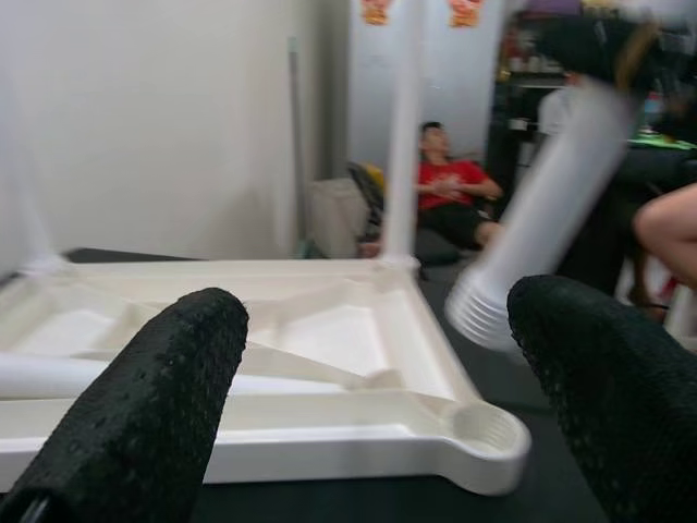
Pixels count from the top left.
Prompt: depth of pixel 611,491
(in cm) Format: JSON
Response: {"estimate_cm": 6.7}

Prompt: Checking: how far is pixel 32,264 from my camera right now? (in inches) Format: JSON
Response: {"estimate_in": 22.8}

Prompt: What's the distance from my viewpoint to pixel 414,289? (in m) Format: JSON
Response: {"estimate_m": 0.484}

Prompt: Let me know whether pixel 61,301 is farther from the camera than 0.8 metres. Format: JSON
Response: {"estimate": false}

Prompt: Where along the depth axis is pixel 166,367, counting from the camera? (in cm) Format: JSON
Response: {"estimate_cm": 6.6}

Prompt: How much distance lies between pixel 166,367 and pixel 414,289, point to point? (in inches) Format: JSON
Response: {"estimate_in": 16.9}

